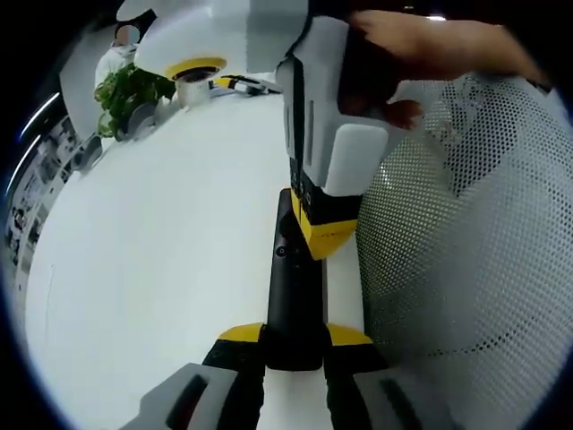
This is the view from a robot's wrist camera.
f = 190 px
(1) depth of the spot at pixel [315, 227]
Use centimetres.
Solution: It's roughly 9.2 centimetres from the lens.
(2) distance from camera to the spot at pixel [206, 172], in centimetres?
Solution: It's about 21.9 centimetres away.
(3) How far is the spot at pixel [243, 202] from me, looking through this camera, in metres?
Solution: Somewhere near 0.188 metres.
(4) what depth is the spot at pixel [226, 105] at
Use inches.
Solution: Depth: 14.5 inches.
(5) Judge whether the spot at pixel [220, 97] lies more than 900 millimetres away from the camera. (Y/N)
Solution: N
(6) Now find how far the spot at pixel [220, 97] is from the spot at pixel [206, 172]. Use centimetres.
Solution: About 38.3 centimetres apart.
